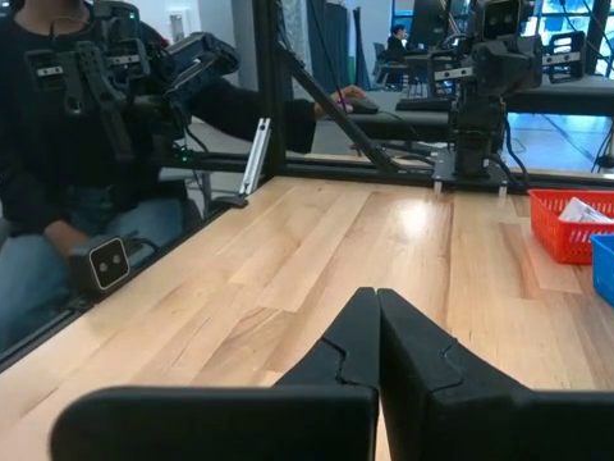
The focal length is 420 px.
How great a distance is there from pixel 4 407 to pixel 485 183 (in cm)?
66.1

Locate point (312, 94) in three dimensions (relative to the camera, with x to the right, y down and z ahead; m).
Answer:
(0.011, -0.235, 0.722)

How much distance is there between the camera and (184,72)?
2.828ft

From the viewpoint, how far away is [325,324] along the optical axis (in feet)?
1.235

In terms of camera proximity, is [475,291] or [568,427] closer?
[568,427]

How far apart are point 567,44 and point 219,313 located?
1.718ft

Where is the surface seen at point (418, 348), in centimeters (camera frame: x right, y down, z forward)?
(1.9, 2.0, 7.0)

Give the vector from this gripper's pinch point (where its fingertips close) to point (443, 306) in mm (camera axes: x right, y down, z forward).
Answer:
(112, 54, 285)

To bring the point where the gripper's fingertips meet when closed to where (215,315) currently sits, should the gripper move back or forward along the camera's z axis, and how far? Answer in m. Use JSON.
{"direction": "forward", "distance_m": 0.290}

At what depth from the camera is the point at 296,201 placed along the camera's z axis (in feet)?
2.194

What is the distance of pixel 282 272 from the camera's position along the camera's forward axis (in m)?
0.466

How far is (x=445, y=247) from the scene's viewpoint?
19.83 inches

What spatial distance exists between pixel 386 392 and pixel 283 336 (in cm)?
29.1

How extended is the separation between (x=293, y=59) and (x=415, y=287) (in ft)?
1.549

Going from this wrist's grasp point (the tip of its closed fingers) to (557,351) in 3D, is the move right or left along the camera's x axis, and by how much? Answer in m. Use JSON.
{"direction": "right", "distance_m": 0.188}

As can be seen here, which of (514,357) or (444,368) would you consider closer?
(444,368)

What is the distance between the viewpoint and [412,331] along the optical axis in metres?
0.077

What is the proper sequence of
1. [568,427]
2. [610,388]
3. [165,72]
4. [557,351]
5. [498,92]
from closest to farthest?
1. [568,427]
2. [610,388]
3. [557,351]
4. [498,92]
5. [165,72]

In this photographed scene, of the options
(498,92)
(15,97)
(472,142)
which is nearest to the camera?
(498,92)

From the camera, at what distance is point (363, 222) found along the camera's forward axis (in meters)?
0.589

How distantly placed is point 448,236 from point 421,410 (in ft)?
1.648

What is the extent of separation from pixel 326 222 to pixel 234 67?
0.556 metres

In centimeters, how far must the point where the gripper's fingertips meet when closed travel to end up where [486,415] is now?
6.7

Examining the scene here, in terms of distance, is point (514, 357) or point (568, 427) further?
point (514, 357)

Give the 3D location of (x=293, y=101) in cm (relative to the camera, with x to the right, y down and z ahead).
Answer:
(-2.3, -23.8, 77.9)

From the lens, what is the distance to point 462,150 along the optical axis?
0.680 m

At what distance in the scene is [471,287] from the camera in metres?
0.422
